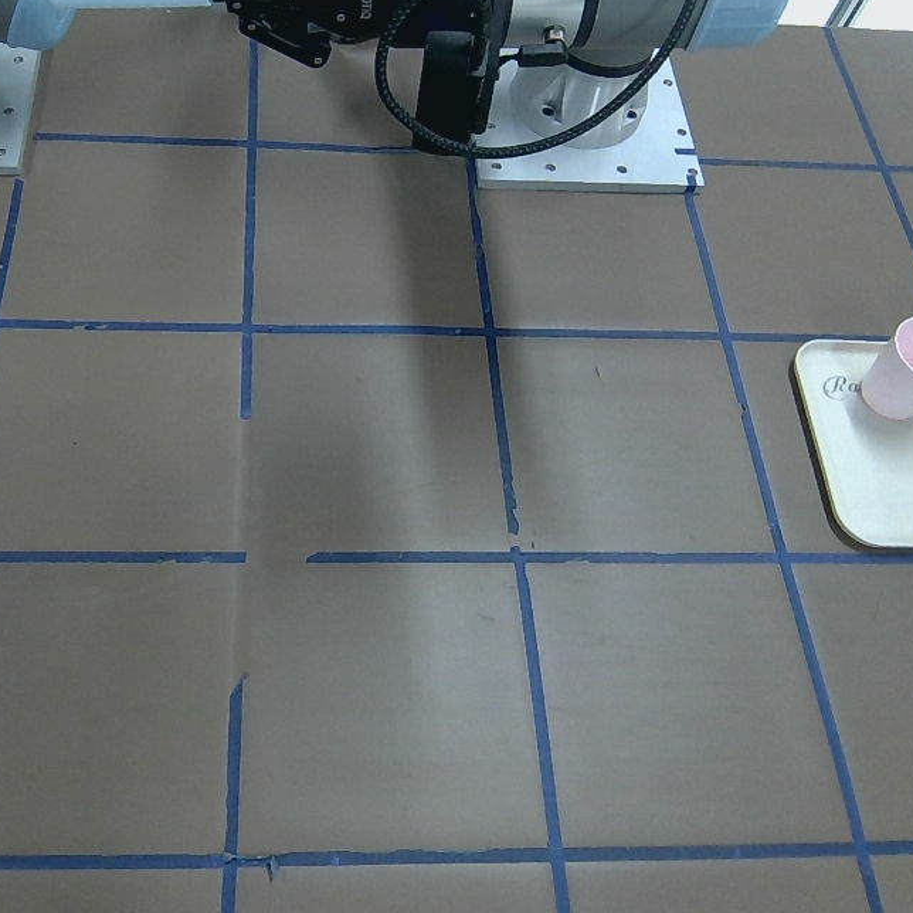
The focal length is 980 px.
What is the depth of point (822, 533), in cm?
88.7
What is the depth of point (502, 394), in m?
0.94
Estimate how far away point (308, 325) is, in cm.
97.5
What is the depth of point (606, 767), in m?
0.78
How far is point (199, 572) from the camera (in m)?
0.84
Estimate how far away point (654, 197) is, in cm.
108.3
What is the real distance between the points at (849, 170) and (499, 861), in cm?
84.3
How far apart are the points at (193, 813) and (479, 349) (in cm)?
49.8
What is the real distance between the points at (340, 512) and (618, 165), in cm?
51.8
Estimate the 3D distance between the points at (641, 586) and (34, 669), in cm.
51.9
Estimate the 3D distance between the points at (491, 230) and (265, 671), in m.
0.52
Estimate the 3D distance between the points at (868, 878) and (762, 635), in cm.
19.1
